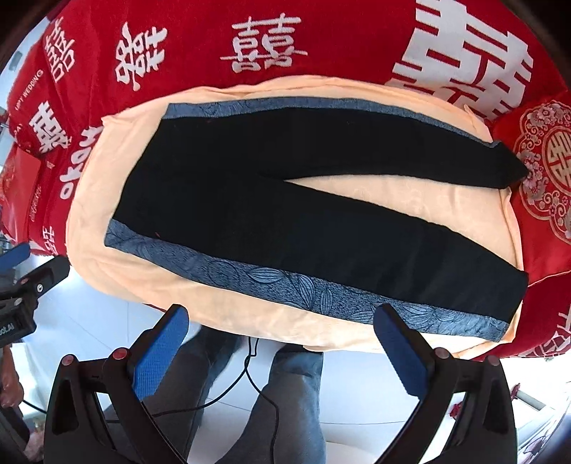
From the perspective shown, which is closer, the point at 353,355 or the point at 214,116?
the point at 214,116

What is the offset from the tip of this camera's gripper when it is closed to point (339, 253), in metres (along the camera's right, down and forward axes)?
(0.079, -0.023, 0.157)

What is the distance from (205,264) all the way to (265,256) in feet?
0.305

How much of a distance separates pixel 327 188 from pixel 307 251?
0.104 meters

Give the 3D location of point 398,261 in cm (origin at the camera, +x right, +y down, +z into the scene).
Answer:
(16.6, 2.6, 27.4)

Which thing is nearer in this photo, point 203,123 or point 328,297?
point 328,297

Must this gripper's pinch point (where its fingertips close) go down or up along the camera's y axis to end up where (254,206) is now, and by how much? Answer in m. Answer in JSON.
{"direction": "up", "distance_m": 0.088}

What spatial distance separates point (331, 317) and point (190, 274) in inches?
8.86

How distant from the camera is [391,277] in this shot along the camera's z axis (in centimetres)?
27.4

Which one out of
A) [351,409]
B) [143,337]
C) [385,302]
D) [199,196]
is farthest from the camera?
[351,409]

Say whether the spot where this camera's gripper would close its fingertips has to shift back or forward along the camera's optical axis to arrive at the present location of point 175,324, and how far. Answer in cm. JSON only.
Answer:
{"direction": "back", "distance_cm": 3.2}

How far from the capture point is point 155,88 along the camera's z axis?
1.364ft

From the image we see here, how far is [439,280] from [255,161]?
1.137ft

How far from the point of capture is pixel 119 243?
1.150 ft

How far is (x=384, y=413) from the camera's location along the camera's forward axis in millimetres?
695

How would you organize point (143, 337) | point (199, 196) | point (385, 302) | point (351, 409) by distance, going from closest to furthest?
point (143, 337), point (385, 302), point (199, 196), point (351, 409)

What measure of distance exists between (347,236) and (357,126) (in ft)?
0.689

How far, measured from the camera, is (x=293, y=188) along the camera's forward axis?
298 mm

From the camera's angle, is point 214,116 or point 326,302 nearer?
point 326,302

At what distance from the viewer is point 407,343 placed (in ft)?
0.237

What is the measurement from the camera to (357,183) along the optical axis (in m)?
0.312

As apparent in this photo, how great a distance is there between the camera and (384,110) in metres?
0.335

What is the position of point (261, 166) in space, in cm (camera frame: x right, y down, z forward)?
(-2.9, -12.5, 33.9)

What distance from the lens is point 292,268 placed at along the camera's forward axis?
11.49 inches

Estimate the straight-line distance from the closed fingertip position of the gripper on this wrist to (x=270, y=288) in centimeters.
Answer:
17.0

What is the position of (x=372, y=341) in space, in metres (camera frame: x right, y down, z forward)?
(0.145, 0.154, 0.298)

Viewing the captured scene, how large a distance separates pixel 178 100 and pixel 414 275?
63.7 centimetres
